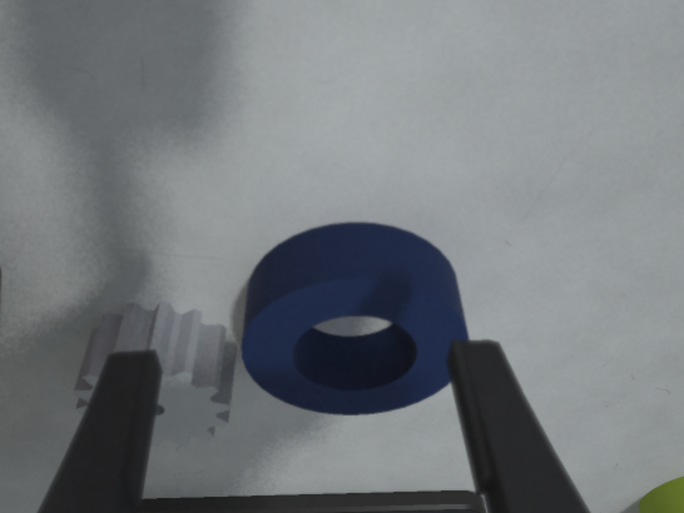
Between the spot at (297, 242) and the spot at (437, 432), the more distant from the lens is the spot at (437, 432).
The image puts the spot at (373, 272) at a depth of 14 cm.
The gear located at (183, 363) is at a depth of 16 cm.
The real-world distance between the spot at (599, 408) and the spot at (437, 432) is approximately 5 cm.
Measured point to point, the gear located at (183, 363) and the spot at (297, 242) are 4 cm apart.
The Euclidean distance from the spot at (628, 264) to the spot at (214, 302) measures 11 cm.
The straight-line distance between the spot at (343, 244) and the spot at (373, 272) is 1 cm.
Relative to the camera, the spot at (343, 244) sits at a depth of 15 cm.
